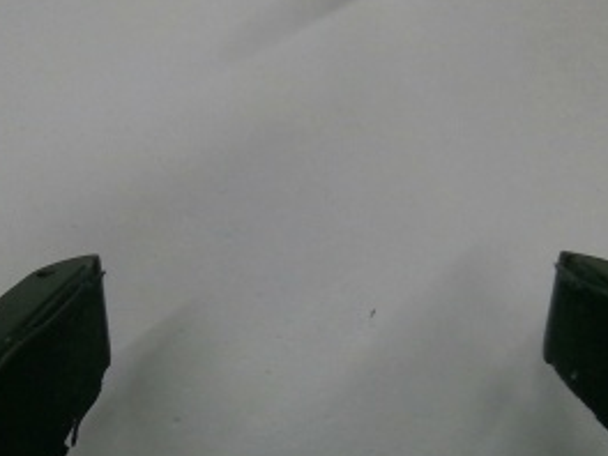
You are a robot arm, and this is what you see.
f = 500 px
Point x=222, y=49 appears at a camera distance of 16.7 centimetres.
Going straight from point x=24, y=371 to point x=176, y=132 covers 9.8 centimetres.
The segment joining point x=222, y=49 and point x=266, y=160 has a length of 5.0 centimetres.
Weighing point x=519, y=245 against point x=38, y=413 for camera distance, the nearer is point x=38, y=413.
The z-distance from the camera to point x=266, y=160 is 14.2 centimetres.
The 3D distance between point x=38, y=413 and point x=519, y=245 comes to 11.2 centimetres.
